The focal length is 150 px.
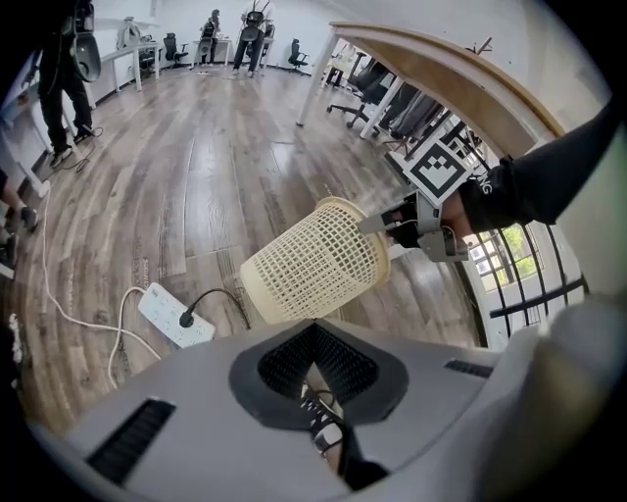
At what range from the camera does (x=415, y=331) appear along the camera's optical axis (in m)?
0.523

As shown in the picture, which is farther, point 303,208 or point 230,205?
point 303,208

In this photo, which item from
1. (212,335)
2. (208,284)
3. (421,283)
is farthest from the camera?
(421,283)

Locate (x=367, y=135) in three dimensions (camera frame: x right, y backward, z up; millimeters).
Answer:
(570, -1276, 1178)

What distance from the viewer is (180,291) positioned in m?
0.319

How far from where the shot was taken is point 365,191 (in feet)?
2.612

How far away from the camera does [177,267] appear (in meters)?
0.338

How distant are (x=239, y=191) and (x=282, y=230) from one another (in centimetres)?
23.5

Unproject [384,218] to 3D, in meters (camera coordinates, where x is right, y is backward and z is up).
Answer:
(0.109, -0.212, 0.046)

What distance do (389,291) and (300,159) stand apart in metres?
0.778

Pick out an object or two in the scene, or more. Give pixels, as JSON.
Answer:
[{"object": "wastebasket", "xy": [318, 264]}]

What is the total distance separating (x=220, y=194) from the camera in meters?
0.479

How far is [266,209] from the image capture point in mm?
520

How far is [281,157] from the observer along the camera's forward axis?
2.223 feet

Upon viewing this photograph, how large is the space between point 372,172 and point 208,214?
3.400ft

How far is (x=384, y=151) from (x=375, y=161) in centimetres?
43.3

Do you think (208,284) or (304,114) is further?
(304,114)

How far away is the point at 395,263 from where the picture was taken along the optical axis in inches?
24.97
